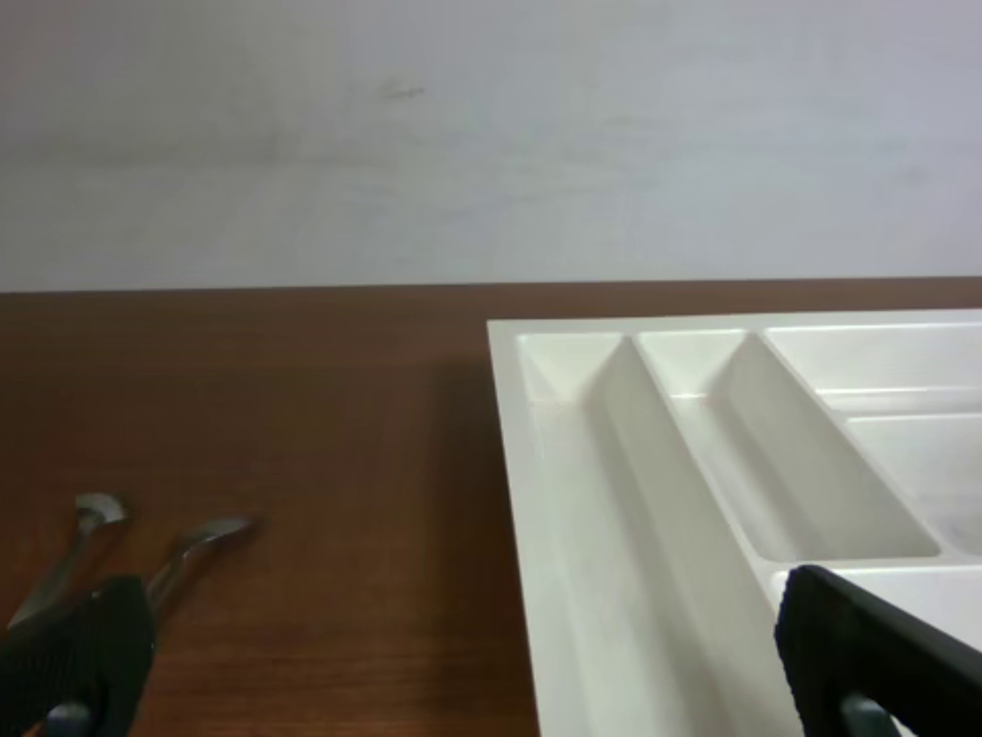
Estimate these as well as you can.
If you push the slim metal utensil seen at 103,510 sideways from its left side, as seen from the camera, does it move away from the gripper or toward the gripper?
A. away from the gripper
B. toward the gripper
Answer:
B.
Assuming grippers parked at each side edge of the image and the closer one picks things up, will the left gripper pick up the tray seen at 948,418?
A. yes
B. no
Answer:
B.
